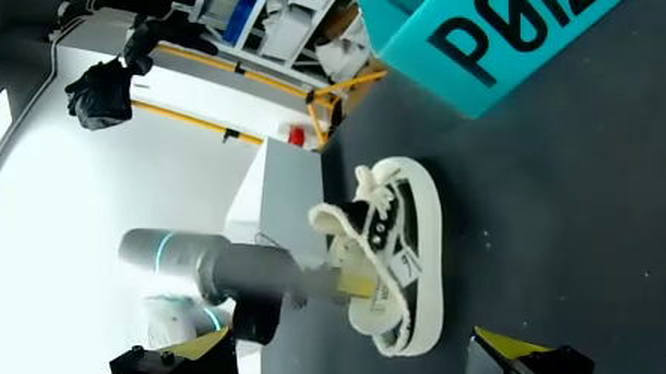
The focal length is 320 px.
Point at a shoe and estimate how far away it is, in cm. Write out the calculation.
Position in the image: (387, 232)
Opposite edges: (358, 169), (430, 349)
Size in the image = √((430 - 358)² + (349 - 169)²) = 194 px
Actual size ≈ 23.5 cm
Depth = focal length × actual size / size in the image = 320 × 23.5 / 194 = 38.8 cm
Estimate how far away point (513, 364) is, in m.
0.072
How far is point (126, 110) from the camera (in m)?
1.184
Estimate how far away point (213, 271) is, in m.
0.357
